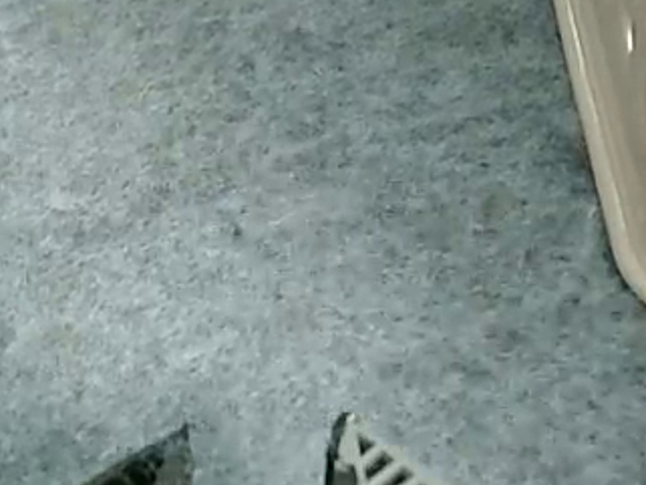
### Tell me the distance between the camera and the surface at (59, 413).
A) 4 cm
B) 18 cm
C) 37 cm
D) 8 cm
B

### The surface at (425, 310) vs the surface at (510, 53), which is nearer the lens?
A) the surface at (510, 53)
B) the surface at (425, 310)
B

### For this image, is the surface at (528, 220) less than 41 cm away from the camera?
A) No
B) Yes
B

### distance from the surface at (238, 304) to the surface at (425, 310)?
4 cm.

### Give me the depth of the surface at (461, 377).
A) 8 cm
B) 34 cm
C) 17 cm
C

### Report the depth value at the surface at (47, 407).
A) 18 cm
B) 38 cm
A

